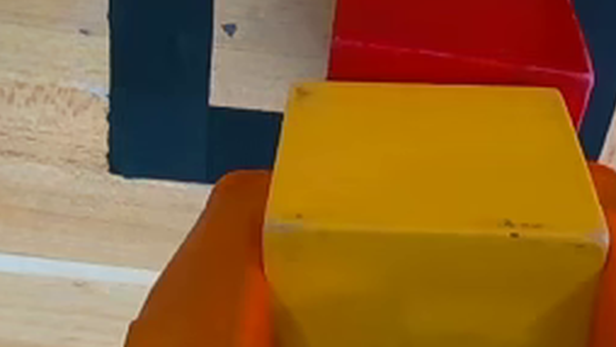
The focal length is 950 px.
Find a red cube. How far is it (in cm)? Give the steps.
Position in the image: (425, 15)
Opposite edges: (338, 3), (586, 49)
Size in pixels = sqrt((586 - 338)^2 + (49 - 3)^2) = 252 px
True size: about 3.9 cm
Depth = focal length * true size / size in pixels = 950 * 3.9 / 252 = 14.7 cm
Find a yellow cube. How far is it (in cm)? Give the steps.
Position in the image: (432, 234)
Opposite edges: (265, 257), (605, 257)
Size in pixels = 605 - 265 = 340 px
True size: about 4.1 cm
Depth = focal length * true size / size in pixels = 950 * 4.1 / 340 = 11.5 cm
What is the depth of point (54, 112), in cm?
19.4
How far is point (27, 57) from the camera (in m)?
0.187
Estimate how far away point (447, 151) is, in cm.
12.5
